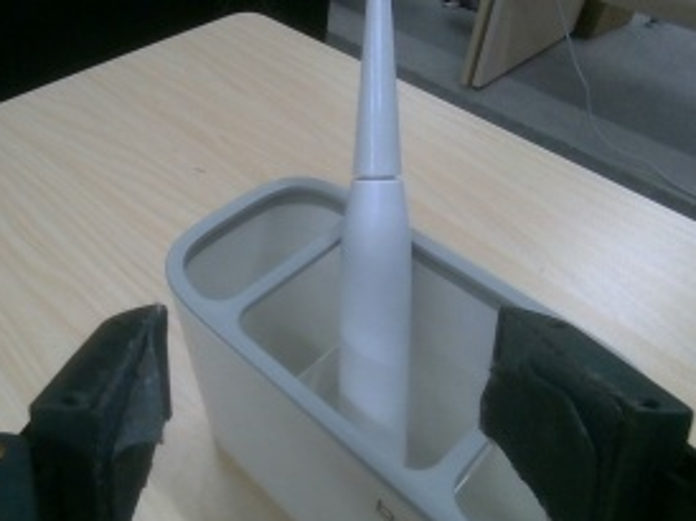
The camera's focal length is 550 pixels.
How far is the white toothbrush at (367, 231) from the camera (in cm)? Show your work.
Physical size: about 2.1 cm
Edge pixels: (343, 231), (409, 232)
Size in pixels = sqrt((409 - 343)^2 + (232 - 231)^2) = 66 px
Depth = focal length * physical size / size in pixels = 550 * 2.1 / 66 = 17.5 cm
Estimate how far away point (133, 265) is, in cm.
33.0
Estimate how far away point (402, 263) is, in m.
0.176
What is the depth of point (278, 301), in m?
0.179
